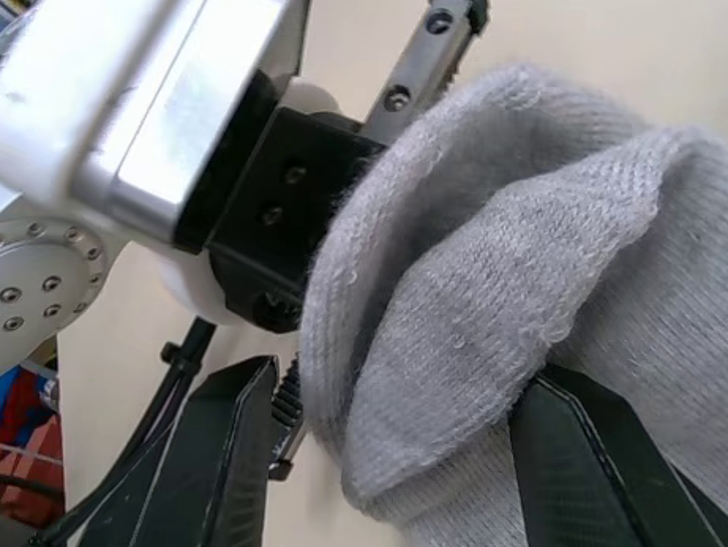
### Give me the depth of the spot at pixel [395, 446].
Approximately 9.0cm.

### What's the depth of the spot at pixel [259, 495] in this frame?
Approximately 7.8cm.

### The spot at pixel [564, 114] or the spot at pixel [239, 269]: which one is nearer the camera?
The spot at pixel [564, 114].

